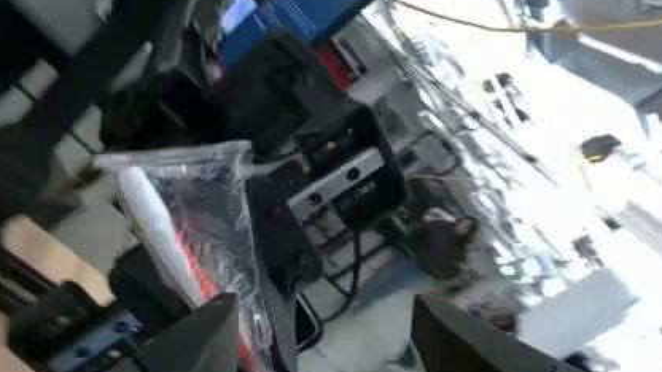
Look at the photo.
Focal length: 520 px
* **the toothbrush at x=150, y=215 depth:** 0.5 ft
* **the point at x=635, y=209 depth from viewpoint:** 14.6 ft
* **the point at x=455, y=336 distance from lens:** 0.3 ft
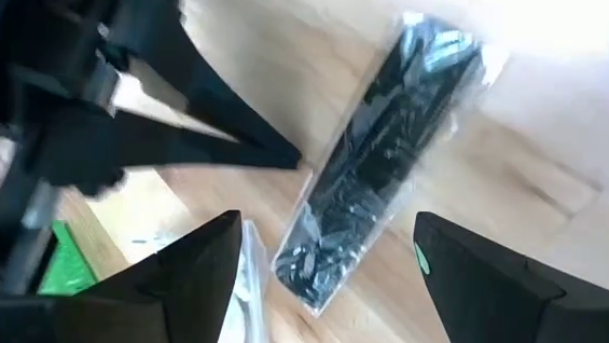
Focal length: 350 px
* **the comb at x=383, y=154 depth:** 0.4 ft
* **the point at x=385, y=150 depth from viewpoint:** 0.4 ft
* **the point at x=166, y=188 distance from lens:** 0.7 ft
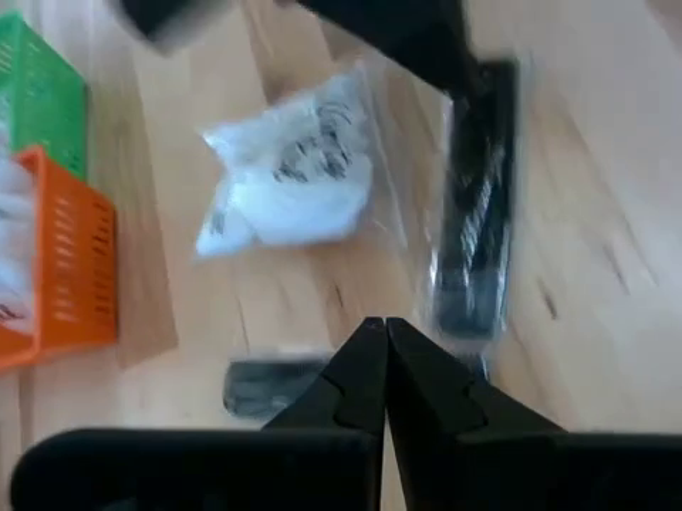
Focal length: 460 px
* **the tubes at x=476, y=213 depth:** 0.7 ft
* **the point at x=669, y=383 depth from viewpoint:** 0.5 ft
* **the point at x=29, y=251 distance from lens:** 0.7 ft
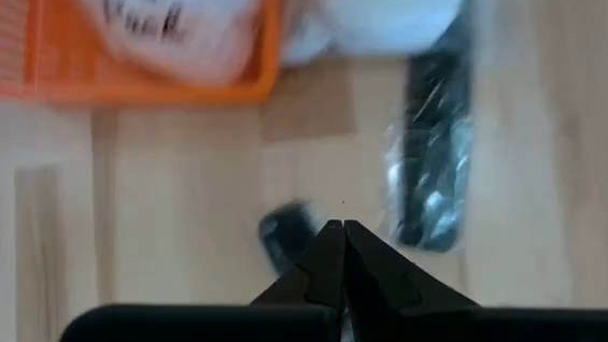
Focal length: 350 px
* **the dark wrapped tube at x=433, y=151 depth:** 0.5 ft
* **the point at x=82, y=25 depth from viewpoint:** 0.6 ft
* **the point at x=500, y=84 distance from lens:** 0.5 ft
